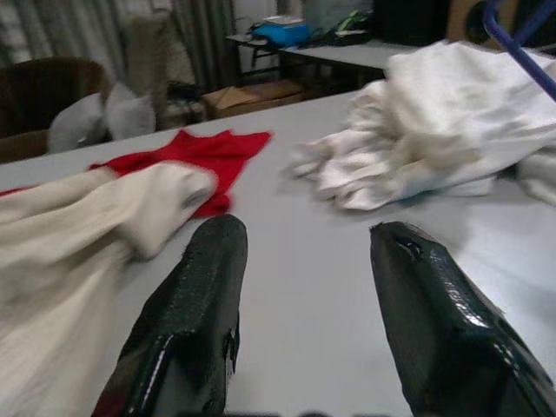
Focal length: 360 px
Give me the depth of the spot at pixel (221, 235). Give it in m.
0.083m from the camera.

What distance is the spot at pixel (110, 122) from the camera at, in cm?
I'd estimate 117.7cm.

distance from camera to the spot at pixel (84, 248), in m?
Around 0.258m.

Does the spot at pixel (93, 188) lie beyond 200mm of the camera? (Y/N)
Y

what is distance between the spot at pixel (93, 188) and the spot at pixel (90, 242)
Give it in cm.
They're about 10.6cm apart.

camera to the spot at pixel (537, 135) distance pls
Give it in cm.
36.0cm or so.

